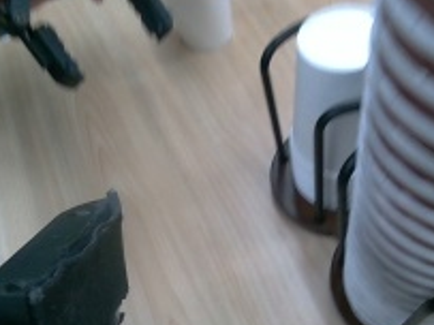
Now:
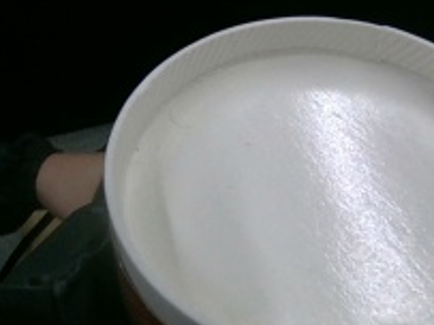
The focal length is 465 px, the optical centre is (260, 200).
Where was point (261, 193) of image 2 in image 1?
out of view
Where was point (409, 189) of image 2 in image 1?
out of view
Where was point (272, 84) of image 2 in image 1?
out of view
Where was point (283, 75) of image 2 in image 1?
out of view
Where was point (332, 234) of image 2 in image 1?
out of view
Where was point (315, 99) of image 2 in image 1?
out of view
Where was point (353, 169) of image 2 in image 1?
out of view
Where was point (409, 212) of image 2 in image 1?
out of view
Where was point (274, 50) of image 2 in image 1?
out of view
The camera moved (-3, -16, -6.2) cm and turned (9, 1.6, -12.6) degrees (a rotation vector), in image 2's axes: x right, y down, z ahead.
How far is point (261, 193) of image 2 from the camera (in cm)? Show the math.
Match in image 1: out of view, so can't triangulate
Depth ~ 7.9 cm
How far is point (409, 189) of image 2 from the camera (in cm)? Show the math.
Match in image 1: out of view, so can't triangulate
Depth ~ 8.1 cm
